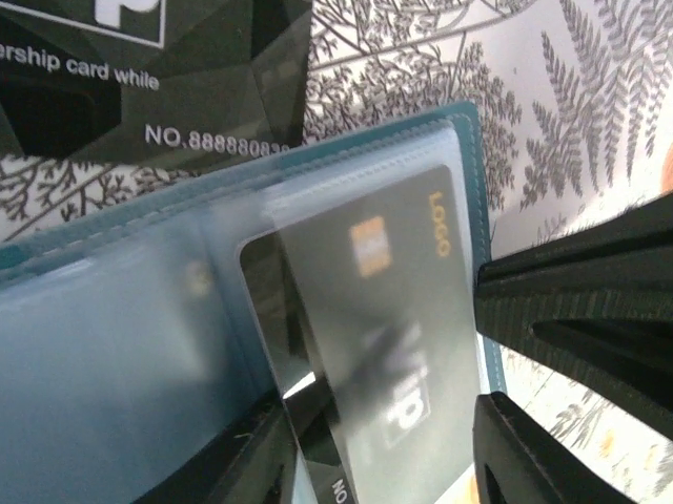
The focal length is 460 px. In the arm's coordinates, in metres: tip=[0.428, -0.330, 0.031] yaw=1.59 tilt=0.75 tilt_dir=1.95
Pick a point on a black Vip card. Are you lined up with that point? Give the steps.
Black Vip card: pixel (359, 275)
Going straight down, the gripper lands at: (369, 404)
Offset right in the image ≈ -0.001 m
Offset up in the image ≈ 0.029 m
Image right, in the arm's axes = (cos(yaw), sin(yaw)) = (cos(1.59), sin(1.59)) = (-0.019, 1.000)
Image up, in the arm's axes = (-sin(yaw), cos(yaw)) = (-1.000, -0.019)
Move = offset right × image right + offset up × image up = -0.001 × (-0.019, 1.000) + 0.029 × (-1.000, -0.019) = (-0.029, -0.002) m
New position = tip + move = (0.428, -0.330) + (-0.029, -0.002) = (0.399, -0.332) m
Distance to move = √((-0.029)² + (-0.002)²) = 0.029 m
Lined up (within 0.02 m)? 0.029 ≥ 0.02, so no
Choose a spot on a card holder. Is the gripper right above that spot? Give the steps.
Card holder: pixel (102, 362)
Going straight down, the gripper lands at: (369, 404)
Offset right in the image ≈ -0.048 m
Offset up in the image ≈ 0.021 m
Image right, in the arm's axes = (cos(yaw), sin(yaw)) = (cos(1.59), sin(1.59)) = (-0.019, 1.000)
Image up, in the arm's axes = (-sin(yaw), cos(yaw)) = (-1.000, -0.019)
Move = offset right × image right + offset up × image up = -0.048 × (-0.019, 1.000) + 0.021 × (-1.000, -0.019) = (-0.020, -0.048) m
New position = tip + move = (0.428, -0.330) + (-0.020, -0.048) = (0.408, -0.378) m
Distance to move = √((-0.020)² + (-0.048)²) = 0.052 m
Lined up (within 0.02 m)? 0.052 ≥ 0.02, so no
